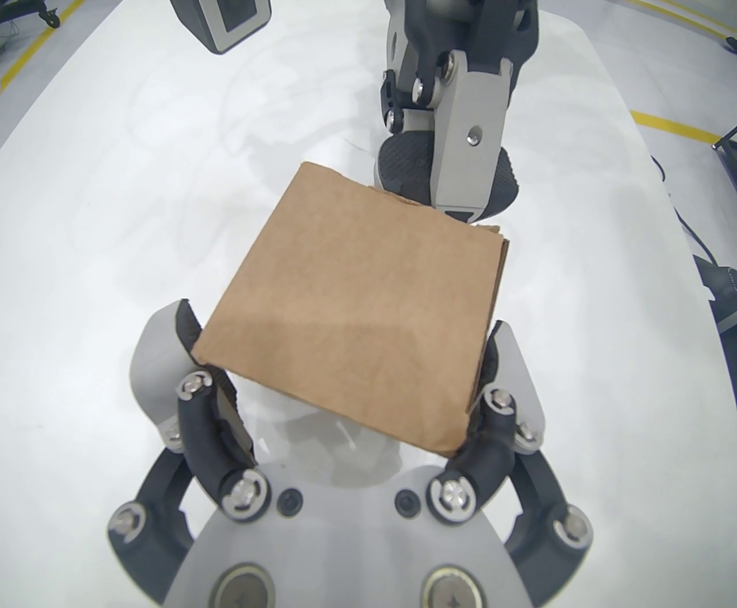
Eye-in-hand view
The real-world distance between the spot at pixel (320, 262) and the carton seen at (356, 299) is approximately 0.7 in.
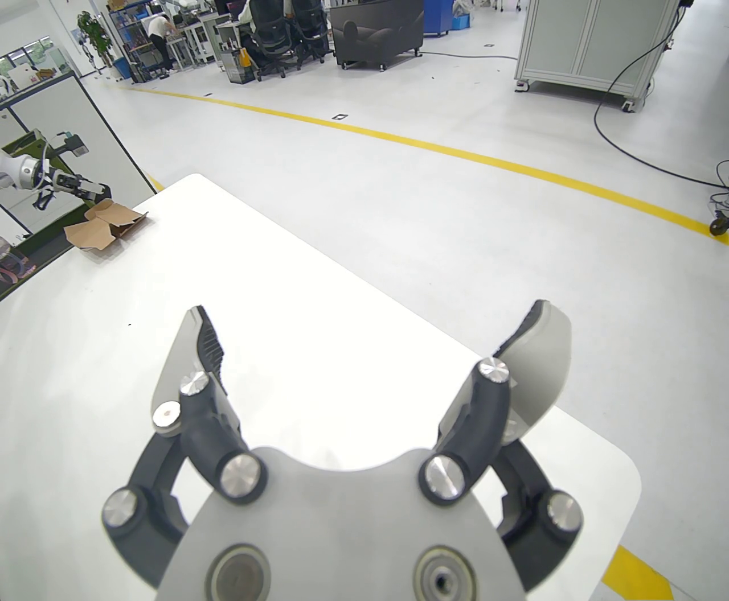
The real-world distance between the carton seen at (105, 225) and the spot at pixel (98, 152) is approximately 42.8 in.
